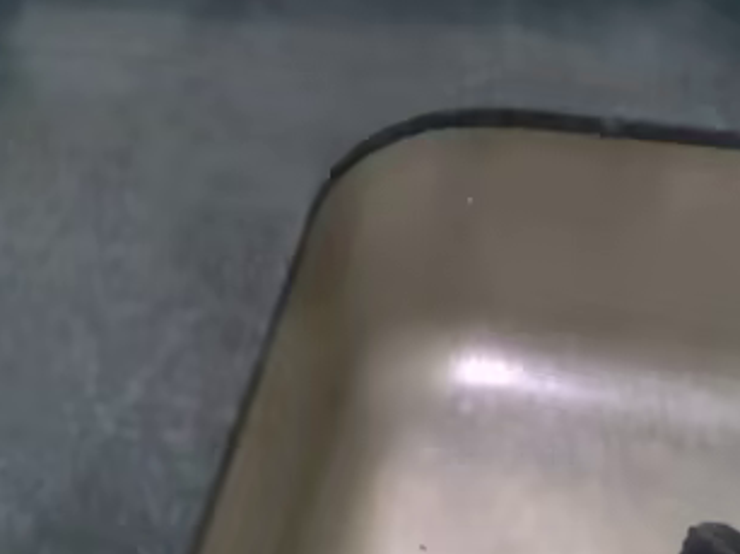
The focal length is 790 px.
Is the surface at (338,184) less than 10 cm away from where the picture was taken? Write 1 for yes and 0 for no. Answer: 0
The surface at (391,273) and the surface at (685,61): distance, in centimeters? Answer: About 17.0 cm, straight-line.
Measure how much further back the surface at (162,39) is relative to the surface at (326,475). Measure in centimeters. Answer: My estimate is 6.8 cm.
How far back from the lens is the surface at (312,391), in centimeters? Answer: 30.5 cm or so.
